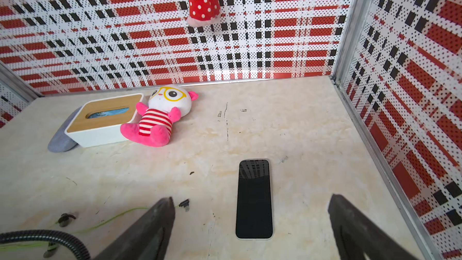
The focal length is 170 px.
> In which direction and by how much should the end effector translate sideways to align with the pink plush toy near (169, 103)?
22.4 cm to the left.
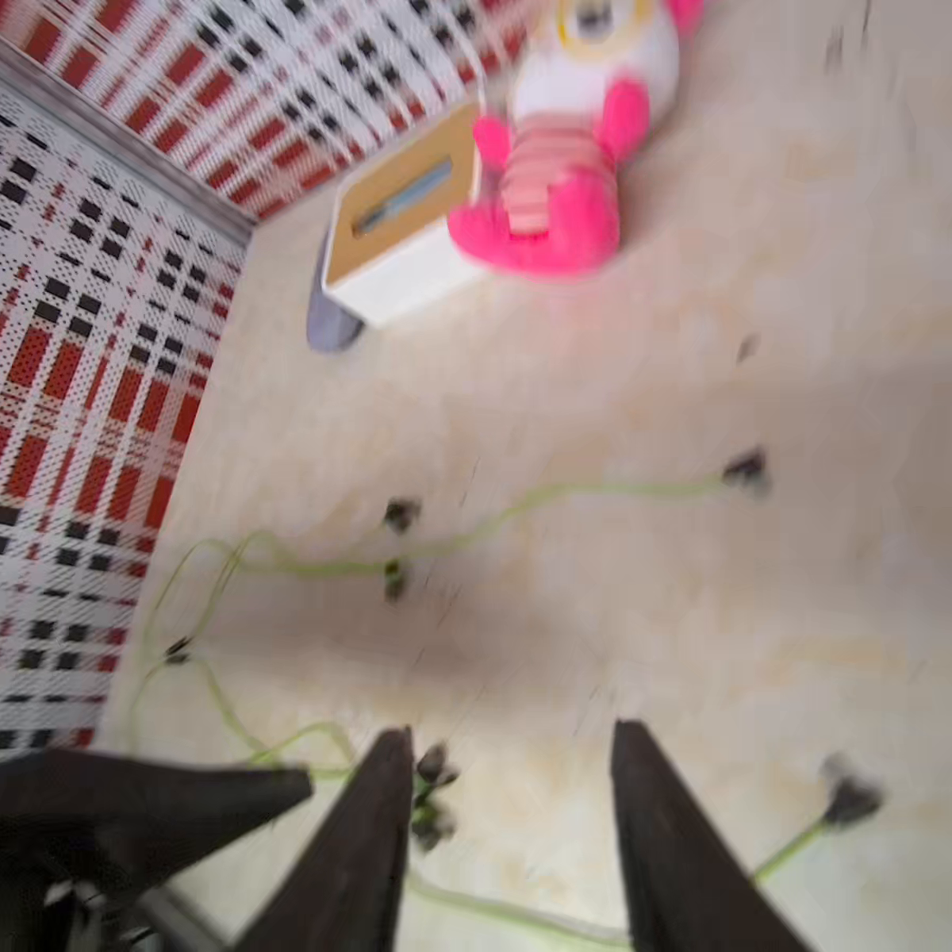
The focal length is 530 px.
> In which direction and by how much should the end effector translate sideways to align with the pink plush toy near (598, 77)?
5.4 cm to the right.
